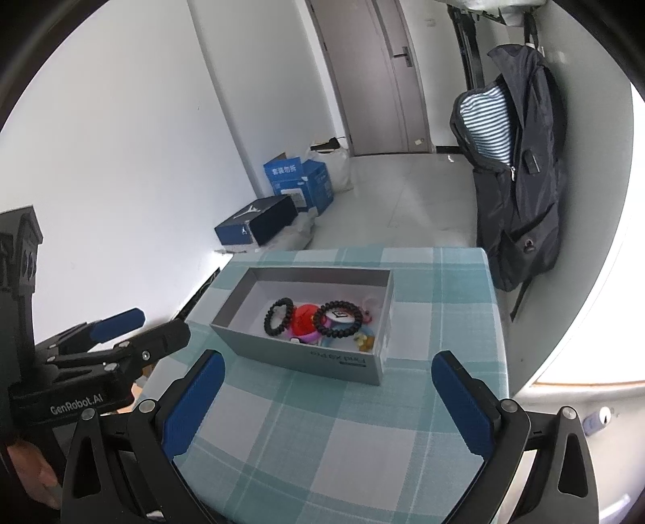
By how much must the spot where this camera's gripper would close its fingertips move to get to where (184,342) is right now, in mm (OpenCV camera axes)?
(-91, 2, 2)

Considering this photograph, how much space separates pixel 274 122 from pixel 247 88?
0.32m

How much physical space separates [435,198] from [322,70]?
1709 mm

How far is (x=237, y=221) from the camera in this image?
3.509 ft

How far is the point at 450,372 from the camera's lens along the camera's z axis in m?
0.08

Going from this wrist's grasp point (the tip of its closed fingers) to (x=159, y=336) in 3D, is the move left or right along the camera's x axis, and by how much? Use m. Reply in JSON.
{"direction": "left", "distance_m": 0.098}

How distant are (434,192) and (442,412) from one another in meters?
1.47

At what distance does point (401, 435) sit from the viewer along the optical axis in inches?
6.85

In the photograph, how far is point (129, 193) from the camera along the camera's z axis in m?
0.69

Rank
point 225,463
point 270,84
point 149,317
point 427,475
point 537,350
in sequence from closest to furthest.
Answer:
point 427,475, point 225,463, point 537,350, point 149,317, point 270,84

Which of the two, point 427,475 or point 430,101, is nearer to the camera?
point 427,475

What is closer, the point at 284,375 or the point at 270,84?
the point at 284,375

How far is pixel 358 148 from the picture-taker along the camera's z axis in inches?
89.99

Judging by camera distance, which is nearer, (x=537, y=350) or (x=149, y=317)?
(x=537, y=350)

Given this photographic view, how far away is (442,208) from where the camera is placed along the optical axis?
1215mm

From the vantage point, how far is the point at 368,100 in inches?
74.03

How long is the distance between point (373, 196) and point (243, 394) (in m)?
1.46

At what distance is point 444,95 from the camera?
1.54 meters

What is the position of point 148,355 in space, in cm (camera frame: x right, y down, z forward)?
(-9.8, 4.1, 10.4)

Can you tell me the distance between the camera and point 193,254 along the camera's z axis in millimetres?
1021

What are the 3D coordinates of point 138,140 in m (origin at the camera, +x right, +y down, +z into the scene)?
(-0.769, -0.558, 0.653)

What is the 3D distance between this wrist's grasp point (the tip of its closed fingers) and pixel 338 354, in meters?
0.06

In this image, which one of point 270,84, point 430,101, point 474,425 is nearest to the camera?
point 474,425

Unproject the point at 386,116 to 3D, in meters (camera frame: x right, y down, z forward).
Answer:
(0.537, -1.532, 1.931)

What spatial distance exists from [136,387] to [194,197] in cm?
83.8

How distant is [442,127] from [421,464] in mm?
2421

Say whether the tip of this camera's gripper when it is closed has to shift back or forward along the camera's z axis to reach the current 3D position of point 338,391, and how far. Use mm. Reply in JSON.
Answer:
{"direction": "forward", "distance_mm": 93}
